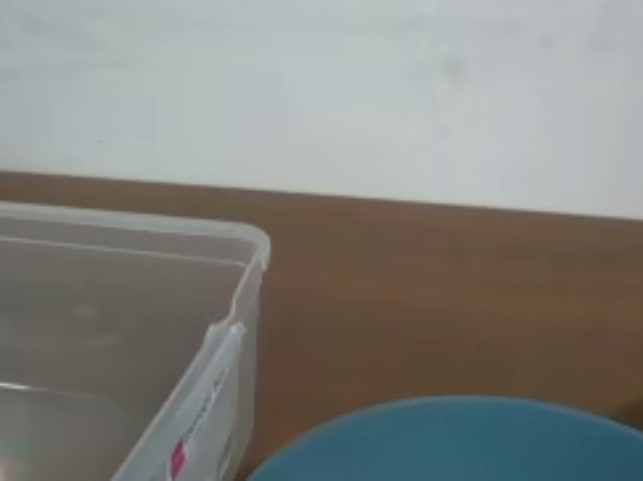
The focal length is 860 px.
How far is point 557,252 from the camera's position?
56.6cm

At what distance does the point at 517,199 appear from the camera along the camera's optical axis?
0.623 meters

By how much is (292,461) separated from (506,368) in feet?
0.646

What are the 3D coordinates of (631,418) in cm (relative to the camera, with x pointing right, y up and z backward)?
(14.3, -8.4, -41.1)

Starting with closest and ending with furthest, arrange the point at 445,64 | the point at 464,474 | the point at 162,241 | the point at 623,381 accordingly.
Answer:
the point at 464,474 → the point at 162,241 → the point at 623,381 → the point at 445,64

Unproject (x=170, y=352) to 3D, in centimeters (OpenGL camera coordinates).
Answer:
(-7.0, -5.2, -38.8)

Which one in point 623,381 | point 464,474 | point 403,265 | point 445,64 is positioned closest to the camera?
point 464,474

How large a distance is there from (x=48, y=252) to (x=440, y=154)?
32.3 cm

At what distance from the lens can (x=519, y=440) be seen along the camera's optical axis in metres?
0.308

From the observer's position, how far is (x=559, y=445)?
0.305 metres

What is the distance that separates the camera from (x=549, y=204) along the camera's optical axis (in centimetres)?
62.0

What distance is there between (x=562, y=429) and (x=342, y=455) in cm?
7.7

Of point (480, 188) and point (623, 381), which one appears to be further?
point (480, 188)

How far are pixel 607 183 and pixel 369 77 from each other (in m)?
0.175

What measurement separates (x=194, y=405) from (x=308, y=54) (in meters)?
0.386

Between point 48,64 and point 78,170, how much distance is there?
86mm

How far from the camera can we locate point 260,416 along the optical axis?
410mm

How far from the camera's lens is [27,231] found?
0.377 m

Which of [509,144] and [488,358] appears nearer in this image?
[488,358]

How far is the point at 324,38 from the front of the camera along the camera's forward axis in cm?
60.1

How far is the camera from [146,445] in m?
0.239

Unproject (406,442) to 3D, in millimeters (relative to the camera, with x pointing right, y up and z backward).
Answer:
(30, -72, -305)

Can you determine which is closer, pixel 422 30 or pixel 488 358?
pixel 488 358
